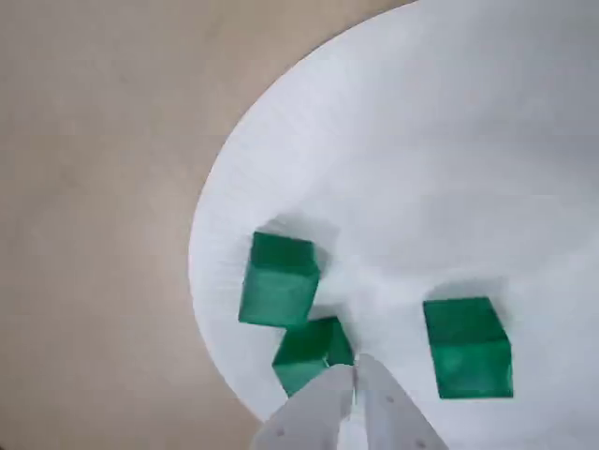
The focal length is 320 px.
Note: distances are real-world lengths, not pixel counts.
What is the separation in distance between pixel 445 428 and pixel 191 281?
4.63 inches

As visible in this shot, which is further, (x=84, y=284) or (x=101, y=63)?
(x=84, y=284)

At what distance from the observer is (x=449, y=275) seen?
4.18 inches

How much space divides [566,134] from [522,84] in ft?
0.060

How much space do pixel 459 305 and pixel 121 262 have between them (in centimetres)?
13.0

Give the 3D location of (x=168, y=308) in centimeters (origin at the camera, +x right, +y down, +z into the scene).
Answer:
(-4.6, 2.8, 14.4)

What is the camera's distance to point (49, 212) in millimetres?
136

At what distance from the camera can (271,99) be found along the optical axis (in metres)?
0.092

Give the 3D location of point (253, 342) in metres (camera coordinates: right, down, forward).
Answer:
(-0.008, 0.039, 0.132)

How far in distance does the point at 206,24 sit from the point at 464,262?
4.18 inches

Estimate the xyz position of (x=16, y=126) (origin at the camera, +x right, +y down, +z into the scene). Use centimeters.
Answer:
(-9.7, -4.5, 12.3)

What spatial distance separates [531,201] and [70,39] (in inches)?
5.88

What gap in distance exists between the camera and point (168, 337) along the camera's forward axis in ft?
0.500

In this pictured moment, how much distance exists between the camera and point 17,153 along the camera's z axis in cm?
12.8

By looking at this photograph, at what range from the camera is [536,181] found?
3.52 inches

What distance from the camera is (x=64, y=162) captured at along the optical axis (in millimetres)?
124

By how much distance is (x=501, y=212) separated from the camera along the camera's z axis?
0.312 feet

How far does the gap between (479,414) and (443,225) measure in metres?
0.080

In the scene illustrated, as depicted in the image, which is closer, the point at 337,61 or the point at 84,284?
the point at 337,61

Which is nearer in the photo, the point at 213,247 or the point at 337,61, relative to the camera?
the point at 337,61

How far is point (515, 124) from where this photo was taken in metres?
0.084
